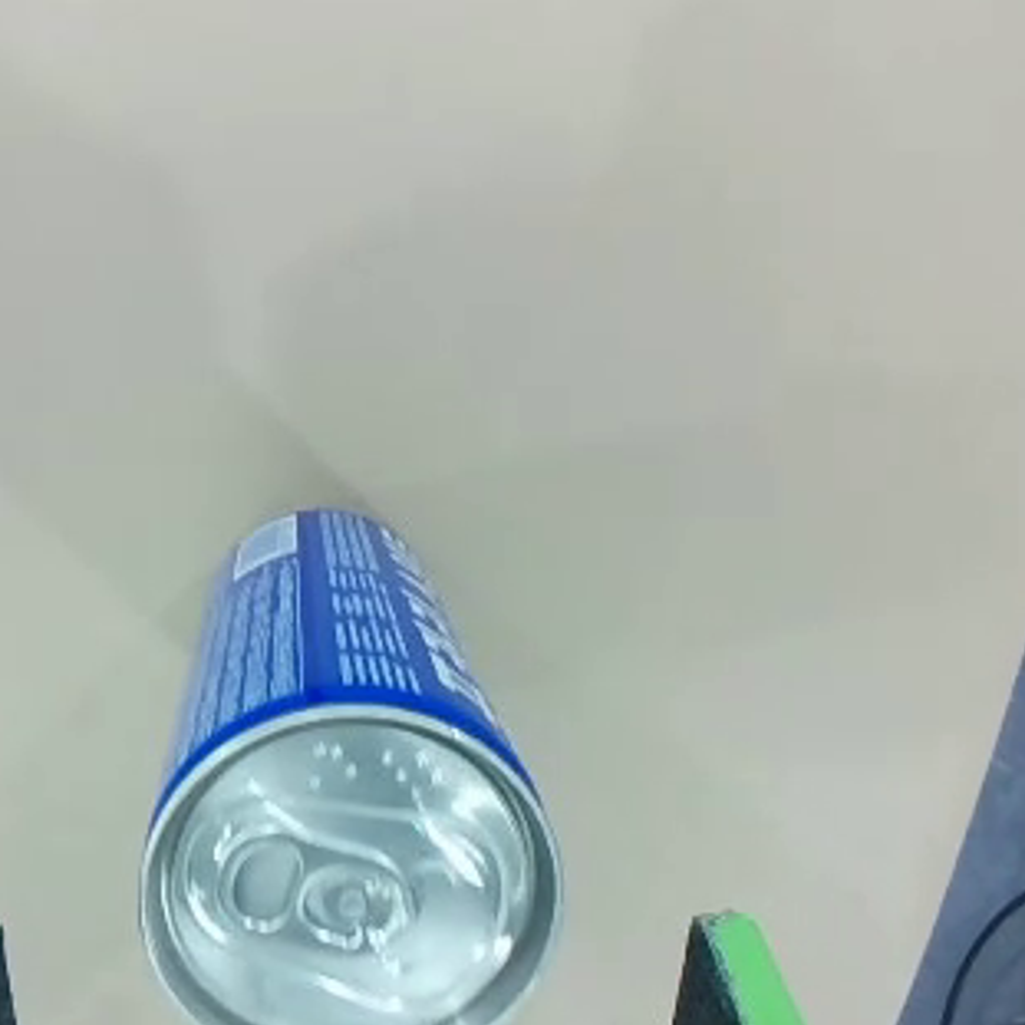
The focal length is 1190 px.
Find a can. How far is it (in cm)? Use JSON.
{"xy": [347, 871], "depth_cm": 14.2}
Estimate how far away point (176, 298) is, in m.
0.25
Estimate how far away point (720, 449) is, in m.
0.27
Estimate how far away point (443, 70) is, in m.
0.24
